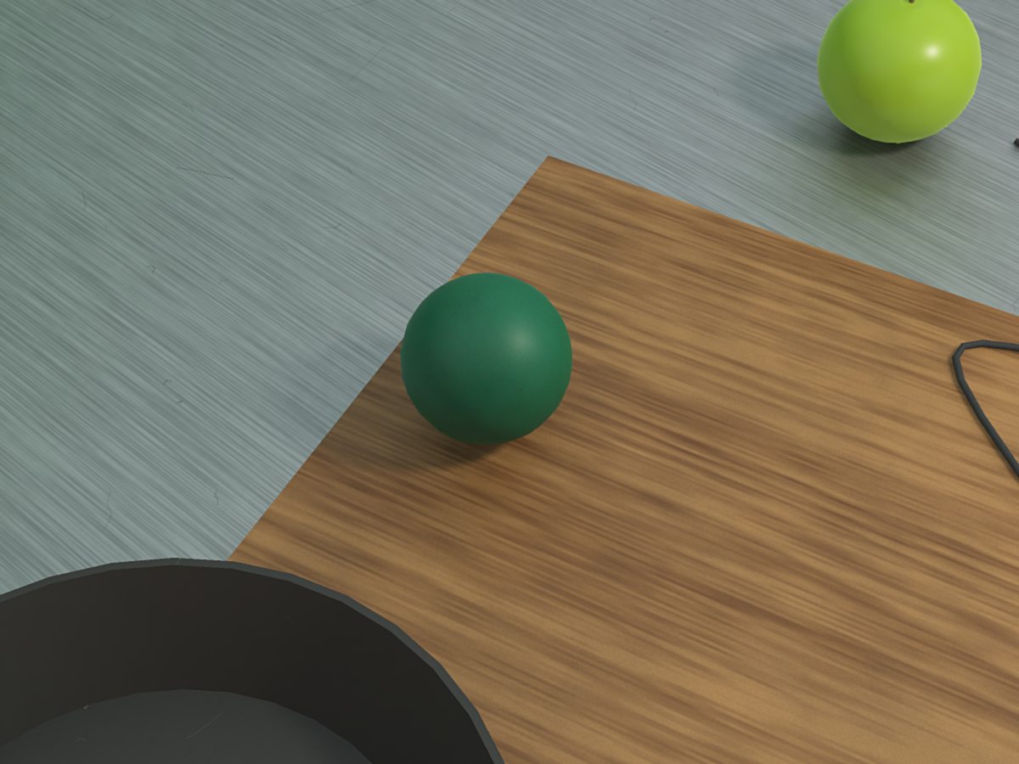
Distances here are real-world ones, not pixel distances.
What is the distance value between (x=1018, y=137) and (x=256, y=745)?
18.02 inches

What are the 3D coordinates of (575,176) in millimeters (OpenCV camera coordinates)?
(31, -96, 730)

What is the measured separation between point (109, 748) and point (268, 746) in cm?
5.4

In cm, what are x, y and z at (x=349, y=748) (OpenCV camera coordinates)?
(-5.4, 12.4, 53.2)

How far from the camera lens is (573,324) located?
667 millimetres

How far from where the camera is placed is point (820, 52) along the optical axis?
2.383ft

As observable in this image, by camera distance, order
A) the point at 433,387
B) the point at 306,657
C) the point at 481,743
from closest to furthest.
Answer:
the point at 481,743
the point at 306,657
the point at 433,387

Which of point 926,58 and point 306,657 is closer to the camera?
point 306,657

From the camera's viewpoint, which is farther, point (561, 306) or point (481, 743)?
point (561, 306)

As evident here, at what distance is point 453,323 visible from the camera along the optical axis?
22.88 inches

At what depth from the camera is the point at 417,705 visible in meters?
0.51

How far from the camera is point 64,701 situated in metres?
0.54

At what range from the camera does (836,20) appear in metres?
0.72

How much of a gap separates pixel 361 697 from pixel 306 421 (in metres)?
0.14

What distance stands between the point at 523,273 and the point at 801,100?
0.591ft

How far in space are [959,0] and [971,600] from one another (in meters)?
0.38

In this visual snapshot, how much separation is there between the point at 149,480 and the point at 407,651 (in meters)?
0.16

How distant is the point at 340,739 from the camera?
53.5 cm

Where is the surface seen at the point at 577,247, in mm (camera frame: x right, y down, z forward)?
(30, -60, 699)

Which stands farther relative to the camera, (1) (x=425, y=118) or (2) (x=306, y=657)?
(1) (x=425, y=118)

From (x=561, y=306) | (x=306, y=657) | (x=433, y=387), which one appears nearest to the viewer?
(x=306, y=657)

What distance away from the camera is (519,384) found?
581 mm

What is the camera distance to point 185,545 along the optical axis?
23.39 inches
